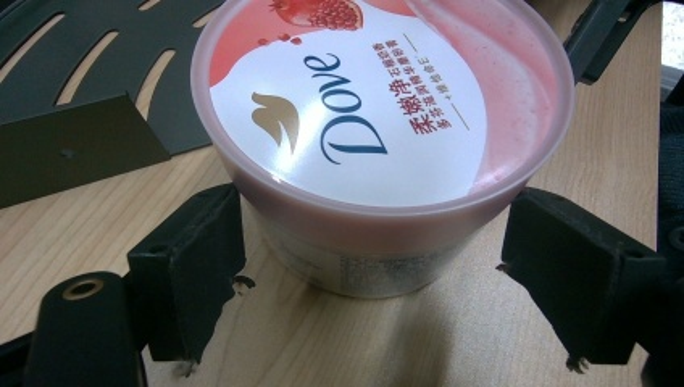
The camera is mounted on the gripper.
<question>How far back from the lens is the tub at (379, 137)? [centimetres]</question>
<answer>Roughly 6.9 centimetres.</answer>
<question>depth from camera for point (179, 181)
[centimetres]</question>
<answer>Looks like 15.3 centimetres.</answer>
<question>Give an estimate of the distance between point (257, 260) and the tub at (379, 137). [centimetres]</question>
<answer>Straight line: 8.6 centimetres.</answer>
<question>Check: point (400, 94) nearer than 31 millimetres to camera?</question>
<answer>no</answer>
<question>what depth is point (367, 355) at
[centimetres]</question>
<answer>About 11.9 centimetres from the camera.</answer>
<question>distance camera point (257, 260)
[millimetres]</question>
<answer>The depth is 135 millimetres.</answer>
